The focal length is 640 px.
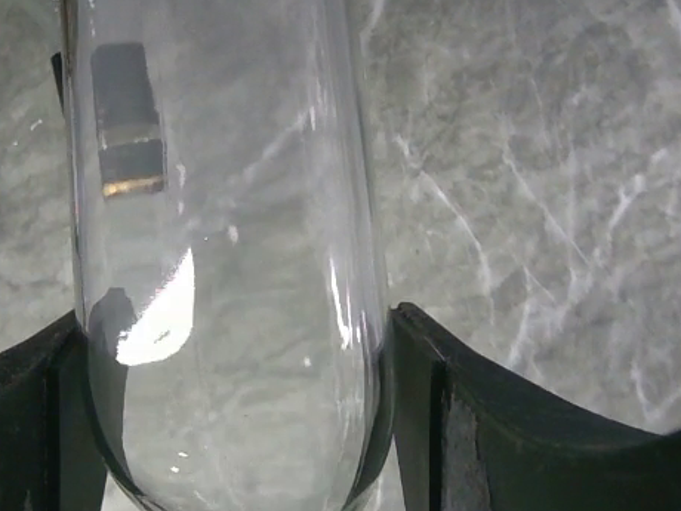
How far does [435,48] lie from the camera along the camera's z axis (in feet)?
0.970

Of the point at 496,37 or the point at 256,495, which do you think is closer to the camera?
the point at 256,495

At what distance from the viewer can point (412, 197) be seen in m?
0.305

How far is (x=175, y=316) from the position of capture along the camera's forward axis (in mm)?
119

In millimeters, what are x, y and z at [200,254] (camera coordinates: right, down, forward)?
(-27, 0, 120)

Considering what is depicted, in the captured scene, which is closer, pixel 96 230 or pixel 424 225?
pixel 96 230

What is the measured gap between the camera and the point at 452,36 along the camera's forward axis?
0.295m

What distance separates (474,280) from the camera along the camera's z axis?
0.310 m

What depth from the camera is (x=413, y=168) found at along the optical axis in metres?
0.303

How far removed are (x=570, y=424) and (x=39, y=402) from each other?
72 millimetres

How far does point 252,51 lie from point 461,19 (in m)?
0.196

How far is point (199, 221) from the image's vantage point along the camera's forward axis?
120 mm

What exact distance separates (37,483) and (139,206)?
0.051 m

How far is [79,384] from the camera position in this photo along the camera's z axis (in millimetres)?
110

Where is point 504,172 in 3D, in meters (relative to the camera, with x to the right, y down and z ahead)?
(0.075, -0.038, 0.303)

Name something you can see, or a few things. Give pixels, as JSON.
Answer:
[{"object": "clear wine bottle", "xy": [224, 178]}]

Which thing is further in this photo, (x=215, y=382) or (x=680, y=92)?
(x=680, y=92)
